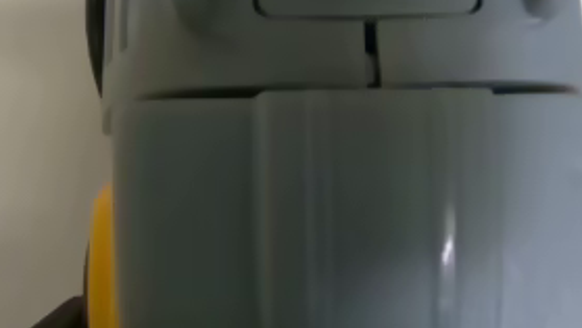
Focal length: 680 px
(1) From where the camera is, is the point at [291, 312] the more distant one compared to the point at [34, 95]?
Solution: no
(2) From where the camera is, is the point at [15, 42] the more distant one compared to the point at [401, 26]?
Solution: yes
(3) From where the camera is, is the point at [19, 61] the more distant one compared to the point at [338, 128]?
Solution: yes
